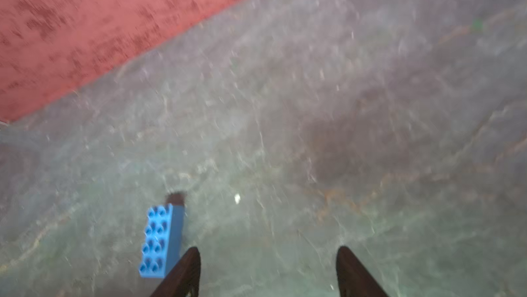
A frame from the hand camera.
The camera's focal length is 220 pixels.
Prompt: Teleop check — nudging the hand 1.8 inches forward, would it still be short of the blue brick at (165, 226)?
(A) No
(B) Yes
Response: B

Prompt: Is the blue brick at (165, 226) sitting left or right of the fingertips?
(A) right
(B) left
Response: B

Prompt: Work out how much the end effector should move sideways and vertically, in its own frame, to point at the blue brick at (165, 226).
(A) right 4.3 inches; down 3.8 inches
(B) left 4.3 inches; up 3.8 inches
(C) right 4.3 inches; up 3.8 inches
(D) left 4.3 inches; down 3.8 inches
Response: D

